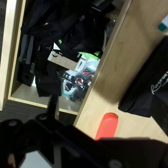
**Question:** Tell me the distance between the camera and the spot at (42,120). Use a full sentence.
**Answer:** Along the camera's viewing axis, the spot at (42,120) is 11.1 cm out.

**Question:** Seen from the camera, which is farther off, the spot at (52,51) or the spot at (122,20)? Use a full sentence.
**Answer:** Of the spot at (52,51) and the spot at (122,20), the one with the larger depth is the spot at (52,51).

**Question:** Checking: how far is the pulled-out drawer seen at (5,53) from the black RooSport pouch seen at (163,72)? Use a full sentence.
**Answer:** From the pulled-out drawer seen at (5,53) to the black RooSport pouch seen at (163,72) it is 34.7 cm.

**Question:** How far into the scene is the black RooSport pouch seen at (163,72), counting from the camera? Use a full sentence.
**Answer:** Measured from the camera, the black RooSport pouch seen at (163,72) is 32.1 cm away.

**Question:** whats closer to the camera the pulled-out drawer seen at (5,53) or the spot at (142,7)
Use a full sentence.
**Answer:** Between the spot at (142,7) and the pulled-out drawer seen at (5,53), the nearer to the camera turns out to be the spot at (142,7).

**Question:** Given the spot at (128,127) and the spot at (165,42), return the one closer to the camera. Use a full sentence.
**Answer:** Between the spot at (128,127) and the spot at (165,42), the lens is nearest to the spot at (165,42).

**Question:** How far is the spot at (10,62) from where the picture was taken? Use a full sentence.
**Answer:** The z-distance from the camera to the spot at (10,62) is 43.2 cm.

